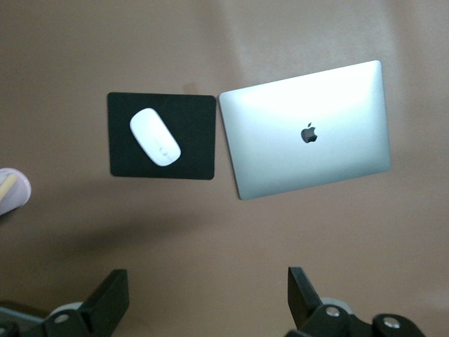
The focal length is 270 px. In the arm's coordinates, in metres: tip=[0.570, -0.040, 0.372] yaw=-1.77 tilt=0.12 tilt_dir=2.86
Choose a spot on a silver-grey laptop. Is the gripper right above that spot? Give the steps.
Silver-grey laptop: at (311, 130)
Where the gripper would land: (223, 163)
Offset right in the image ≈ 0.168 m
Offset up in the image ≈ 0.062 m
Image right, in the arm's axes = (cos(yaw), sin(yaw)) = (cos(-1.77), sin(-1.77)) = (-0.198, -0.980)
Image up, in the arm's axes = (-sin(yaw), cos(yaw)) = (0.980, -0.198)
Move = offset right × image right + offset up × image up = 0.168 × (-0.198, -0.980) + 0.062 × (0.980, -0.198) = (0.027, -0.177) m
Goal = tip + move = (0.570, -0.040) + (0.027, -0.177) = (0.597, -0.217) m
Distance to move = √(0.027² + (-0.177)²) = 0.179 m
Lined up (within 0.02 m)? 0.179 ≥ 0.02, so no
